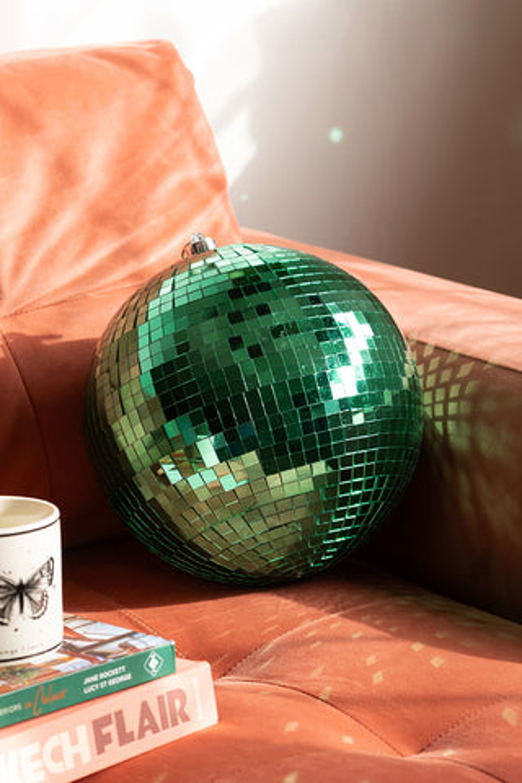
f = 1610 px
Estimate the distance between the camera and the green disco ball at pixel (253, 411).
131 centimetres

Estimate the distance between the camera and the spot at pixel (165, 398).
132 centimetres

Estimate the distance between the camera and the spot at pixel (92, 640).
117 centimetres

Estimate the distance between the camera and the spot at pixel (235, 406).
131 centimetres

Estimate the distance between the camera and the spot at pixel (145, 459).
134 centimetres

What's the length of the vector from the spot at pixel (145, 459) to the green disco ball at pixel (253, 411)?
10 centimetres

